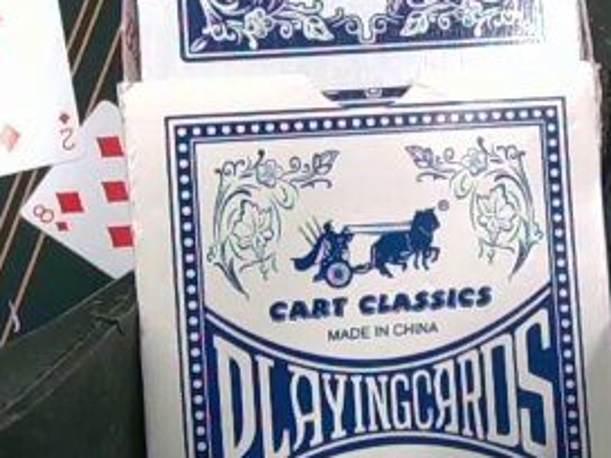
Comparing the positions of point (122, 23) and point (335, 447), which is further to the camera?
point (122, 23)

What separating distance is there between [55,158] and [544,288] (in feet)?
1.054

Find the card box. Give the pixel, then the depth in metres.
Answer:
[394, 398], 0.117 metres

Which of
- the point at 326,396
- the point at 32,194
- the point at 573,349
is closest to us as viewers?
the point at 326,396

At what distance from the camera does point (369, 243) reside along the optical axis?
0.388 feet

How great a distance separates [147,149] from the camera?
0.120 metres

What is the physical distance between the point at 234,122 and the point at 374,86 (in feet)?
0.064

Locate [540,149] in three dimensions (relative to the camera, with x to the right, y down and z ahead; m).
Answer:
(0.032, -0.011, 0.119)

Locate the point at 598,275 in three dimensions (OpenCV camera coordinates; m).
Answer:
(0.040, 0.006, 0.118)

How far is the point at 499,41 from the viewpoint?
0.122 metres

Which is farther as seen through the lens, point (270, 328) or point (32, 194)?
point (32, 194)

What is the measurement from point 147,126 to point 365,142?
0.029m

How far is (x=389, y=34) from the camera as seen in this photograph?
0.402 feet

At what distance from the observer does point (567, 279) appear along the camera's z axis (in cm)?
11.8

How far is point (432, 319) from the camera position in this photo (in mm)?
117

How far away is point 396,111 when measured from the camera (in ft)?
0.392

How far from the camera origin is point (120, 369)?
0.110 meters
